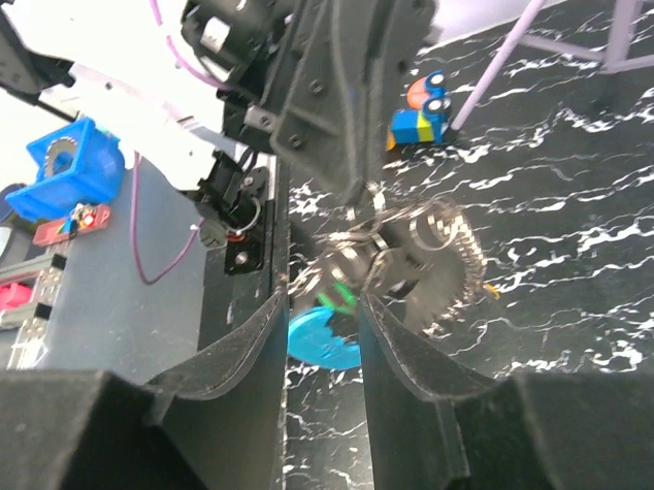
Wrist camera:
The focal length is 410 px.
What's the depth of the spot at pixel (550, 187) in this frame?
a. 27.2 cm
b. 14.9 cm
c. 49.9 cm
d. 8.1 cm
c
The spot at pixel (406, 74) or the spot at pixel (121, 96), which one's closer?
a. the spot at pixel (121, 96)
b. the spot at pixel (406, 74)
b
depth from camera for the spot at pixel (335, 477)
a. 388.8 cm
b. 45.5 cm
c. 190.2 cm
d. 93.0 cm
b
how far is it the spot at pixel (320, 412) to the spot at pixel (550, 187)
a. 39.8 cm
b. 18.2 cm
a
